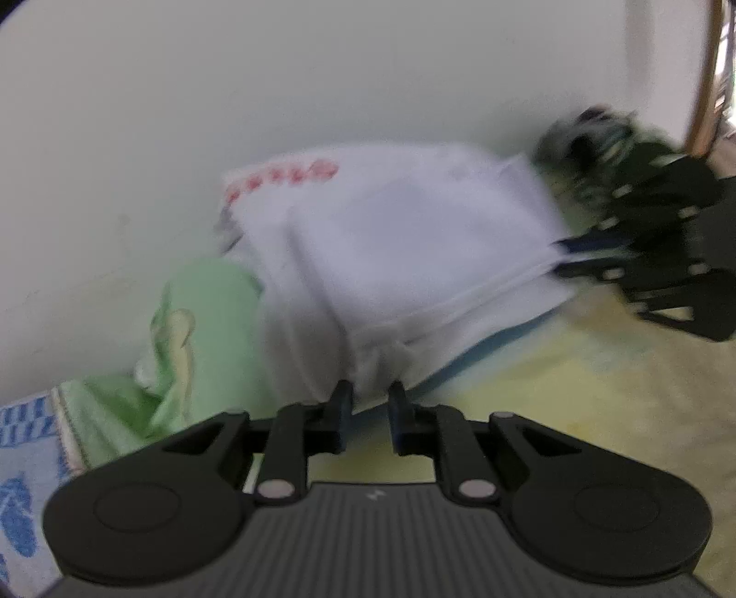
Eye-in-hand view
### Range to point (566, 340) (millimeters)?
approx. 280 millimeters

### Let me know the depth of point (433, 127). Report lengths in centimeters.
approx. 35.1 centimeters

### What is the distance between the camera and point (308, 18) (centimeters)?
approx. 21.0 centimeters

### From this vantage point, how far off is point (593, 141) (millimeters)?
approx. 379 millimeters

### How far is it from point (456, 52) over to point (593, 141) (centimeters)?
approx. 24.1 centimeters

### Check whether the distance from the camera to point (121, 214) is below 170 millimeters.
no

